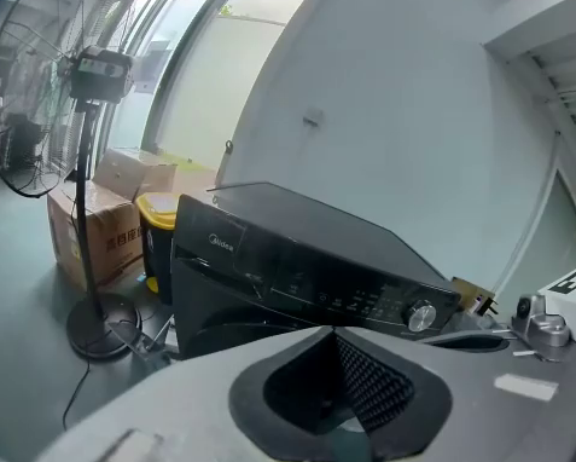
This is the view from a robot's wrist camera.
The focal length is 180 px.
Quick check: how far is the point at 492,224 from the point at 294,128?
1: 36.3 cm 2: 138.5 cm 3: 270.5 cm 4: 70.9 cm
2
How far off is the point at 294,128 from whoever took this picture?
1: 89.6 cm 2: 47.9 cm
1
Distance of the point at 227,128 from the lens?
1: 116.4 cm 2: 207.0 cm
1
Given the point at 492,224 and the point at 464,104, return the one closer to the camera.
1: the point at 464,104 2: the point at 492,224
1
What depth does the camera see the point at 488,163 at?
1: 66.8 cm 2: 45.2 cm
1
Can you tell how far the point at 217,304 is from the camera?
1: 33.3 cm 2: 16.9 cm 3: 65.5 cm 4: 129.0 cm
1
